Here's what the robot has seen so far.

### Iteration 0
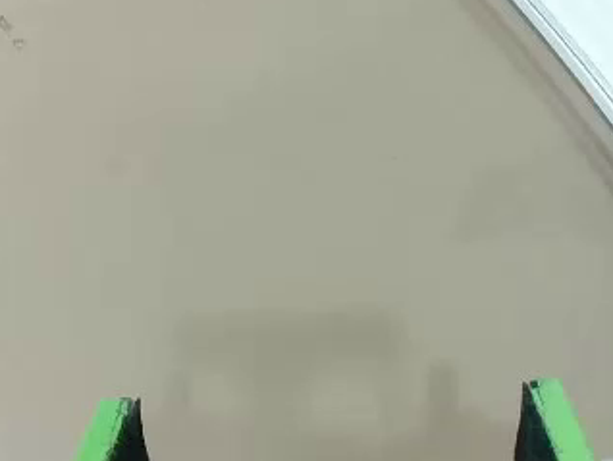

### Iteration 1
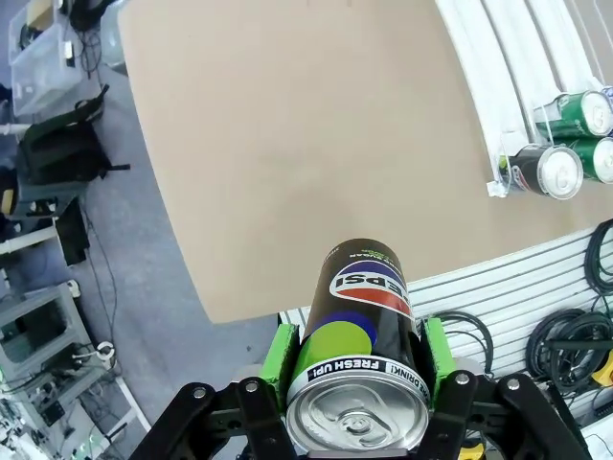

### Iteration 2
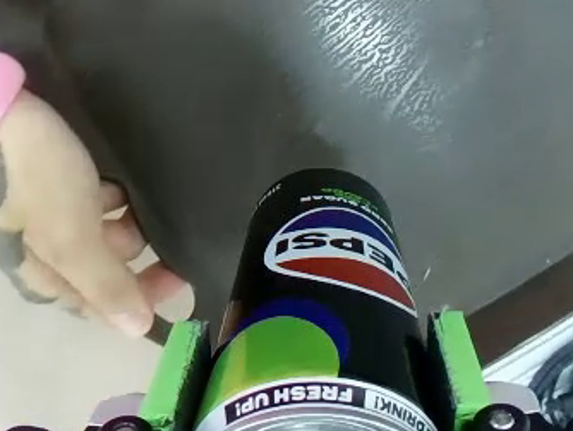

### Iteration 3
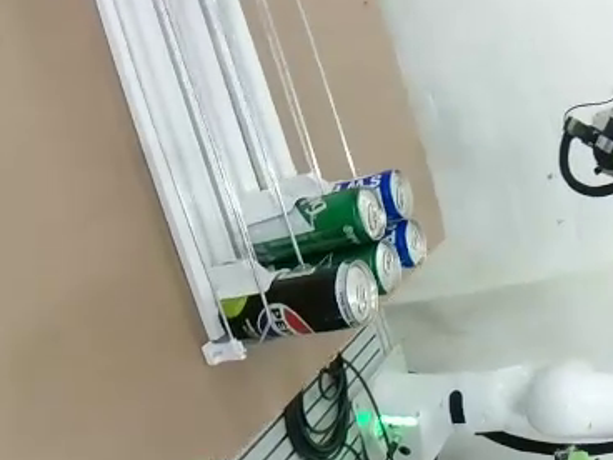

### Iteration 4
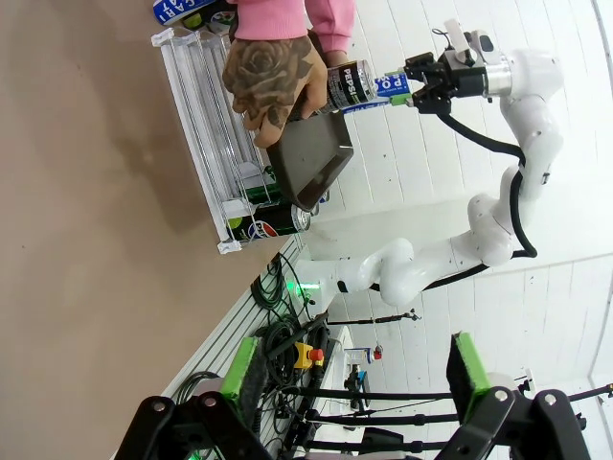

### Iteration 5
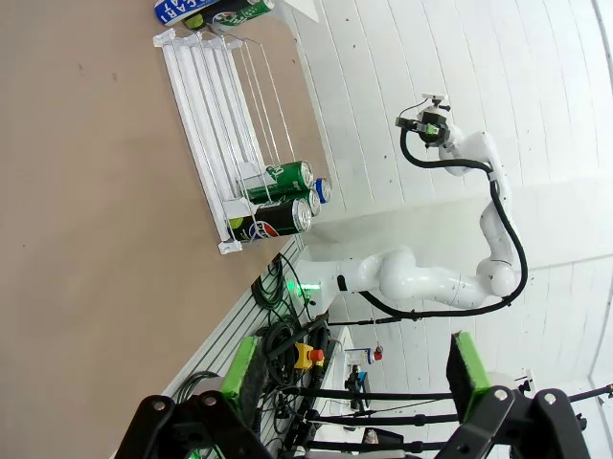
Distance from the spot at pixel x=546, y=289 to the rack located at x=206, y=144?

Approximately 2.29m.

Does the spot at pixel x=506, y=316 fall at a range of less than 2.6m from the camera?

Yes.

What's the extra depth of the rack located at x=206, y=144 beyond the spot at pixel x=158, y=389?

It's 0.16m farther away.

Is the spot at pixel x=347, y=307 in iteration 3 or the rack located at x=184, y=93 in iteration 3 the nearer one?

Should be the spot at pixel x=347, y=307 in iteration 3.

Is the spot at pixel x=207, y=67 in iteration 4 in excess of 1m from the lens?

No.

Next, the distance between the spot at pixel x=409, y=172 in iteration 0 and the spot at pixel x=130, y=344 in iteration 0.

Close to 0.12m.

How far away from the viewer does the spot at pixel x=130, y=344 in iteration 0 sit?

Depth: 0.26m.

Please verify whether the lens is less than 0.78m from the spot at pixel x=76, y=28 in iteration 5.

Yes.

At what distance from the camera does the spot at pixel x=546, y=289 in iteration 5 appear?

Close to 1.90m.

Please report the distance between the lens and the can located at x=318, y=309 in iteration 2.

Roughly 0.13m.

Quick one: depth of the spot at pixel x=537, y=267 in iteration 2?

Depth: 0.33m.

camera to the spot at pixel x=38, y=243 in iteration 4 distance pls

I'd estimate 0.28m.

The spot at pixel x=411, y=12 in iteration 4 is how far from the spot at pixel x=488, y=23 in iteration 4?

That's roughly 0.44m.

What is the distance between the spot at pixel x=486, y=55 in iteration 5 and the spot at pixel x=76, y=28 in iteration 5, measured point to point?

roughly 1.94m

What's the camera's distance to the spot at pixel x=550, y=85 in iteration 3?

1.75m from the camera.

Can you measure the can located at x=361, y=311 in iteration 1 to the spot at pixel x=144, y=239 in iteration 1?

I get 1.66m.

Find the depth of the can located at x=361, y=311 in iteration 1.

Somewhere near 0.13m.

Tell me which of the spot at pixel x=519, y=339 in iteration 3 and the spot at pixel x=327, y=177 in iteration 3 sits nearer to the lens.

Going with the spot at pixel x=327, y=177 in iteration 3.

